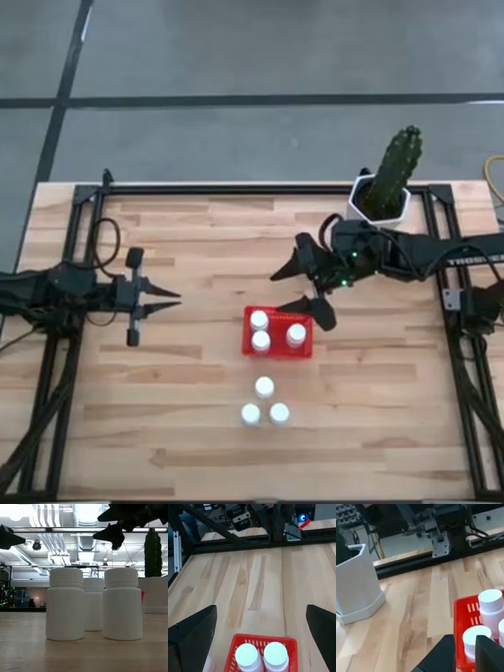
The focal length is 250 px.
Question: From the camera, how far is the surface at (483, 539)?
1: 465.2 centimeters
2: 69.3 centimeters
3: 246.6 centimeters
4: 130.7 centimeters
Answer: 2

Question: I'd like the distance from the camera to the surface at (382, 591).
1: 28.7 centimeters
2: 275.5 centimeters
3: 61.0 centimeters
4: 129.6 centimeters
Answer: 3

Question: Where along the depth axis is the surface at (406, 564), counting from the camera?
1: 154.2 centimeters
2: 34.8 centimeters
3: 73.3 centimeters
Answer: 3

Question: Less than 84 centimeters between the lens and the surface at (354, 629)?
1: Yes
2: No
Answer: 1

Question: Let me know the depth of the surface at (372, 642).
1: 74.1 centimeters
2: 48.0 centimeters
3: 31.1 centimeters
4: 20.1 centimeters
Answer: 2

